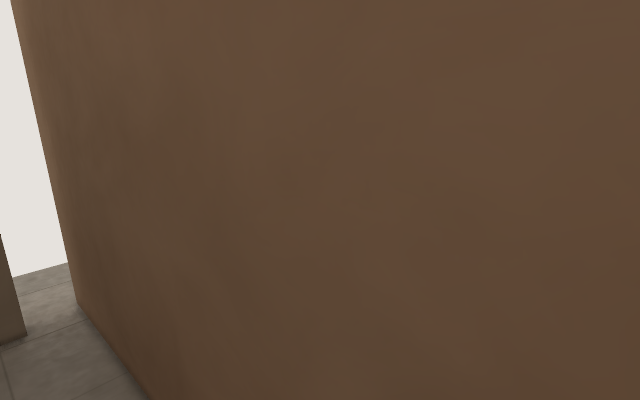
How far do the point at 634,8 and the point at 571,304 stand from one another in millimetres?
209

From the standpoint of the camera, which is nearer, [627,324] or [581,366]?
[627,324]

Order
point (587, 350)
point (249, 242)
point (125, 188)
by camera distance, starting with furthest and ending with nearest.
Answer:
point (125, 188) → point (249, 242) → point (587, 350)

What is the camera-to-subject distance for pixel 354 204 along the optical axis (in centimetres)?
42.4

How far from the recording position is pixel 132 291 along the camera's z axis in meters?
1.122

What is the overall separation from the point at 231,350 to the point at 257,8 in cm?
60.7

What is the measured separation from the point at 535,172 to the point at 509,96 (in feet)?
0.206

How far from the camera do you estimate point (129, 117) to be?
0.848 m

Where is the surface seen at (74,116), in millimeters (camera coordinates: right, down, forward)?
(-779, -265, 1169)

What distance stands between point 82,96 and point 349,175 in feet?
3.299

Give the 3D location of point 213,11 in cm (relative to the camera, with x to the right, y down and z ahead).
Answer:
(-15.5, -27.4, 53.7)

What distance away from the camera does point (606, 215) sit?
0.856 feet

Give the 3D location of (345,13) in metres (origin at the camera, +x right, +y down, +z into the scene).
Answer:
(0.026, -0.191, 0.379)

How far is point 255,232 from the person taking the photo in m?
0.580

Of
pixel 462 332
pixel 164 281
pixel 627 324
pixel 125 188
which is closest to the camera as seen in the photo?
pixel 627 324

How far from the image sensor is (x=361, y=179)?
40.9cm

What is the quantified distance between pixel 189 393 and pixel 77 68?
944mm

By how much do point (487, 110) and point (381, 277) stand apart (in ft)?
0.688

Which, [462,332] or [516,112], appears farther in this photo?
[462,332]

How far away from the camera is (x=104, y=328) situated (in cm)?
151.3

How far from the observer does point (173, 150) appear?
2.374 ft

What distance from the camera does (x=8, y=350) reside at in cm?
150.4

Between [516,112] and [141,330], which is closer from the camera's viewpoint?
[516,112]
